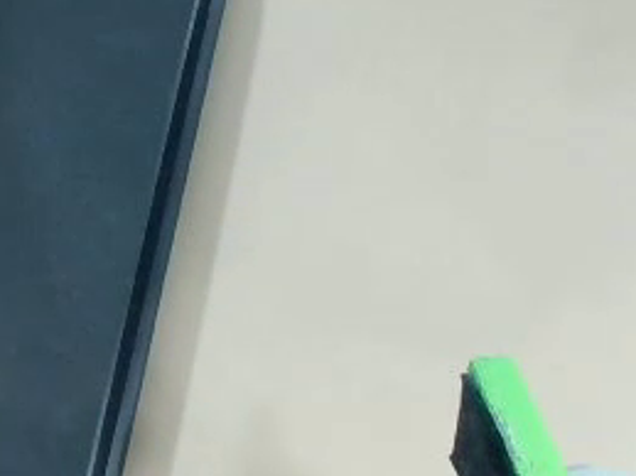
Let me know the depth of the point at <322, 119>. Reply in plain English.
Along the camera's viewing axis, the point at <322, 119> is 330 mm out.
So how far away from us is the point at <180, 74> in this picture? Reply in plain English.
Along the camera's viewing axis, the point at <180, 74> is 340 mm out.
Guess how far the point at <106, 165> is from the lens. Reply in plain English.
Seen from the camera, the point at <106, 165> lies at a depth of 332 mm.
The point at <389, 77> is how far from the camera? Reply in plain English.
The camera is separated from the point at <389, 77> by 332 mm.
